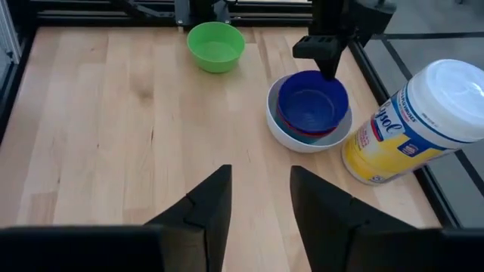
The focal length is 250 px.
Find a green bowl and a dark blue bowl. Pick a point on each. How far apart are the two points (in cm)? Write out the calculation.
Green bowl: at (215, 41), depth ≈ 55.8 cm
Dark blue bowl: at (313, 97), depth ≈ 46.4 cm
Offset in the image plane ≈ 24.1 cm
Depth offset = 55.8 − 46.4 = 9.4 cm
Distance = √(offset in the image plane² + depth offset²) = √(24.1² + 9.4²) = 25.9 cm
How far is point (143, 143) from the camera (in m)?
0.421
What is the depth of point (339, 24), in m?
0.353
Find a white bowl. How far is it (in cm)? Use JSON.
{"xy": [336, 136], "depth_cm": 42.8}
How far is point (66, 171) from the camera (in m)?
0.381
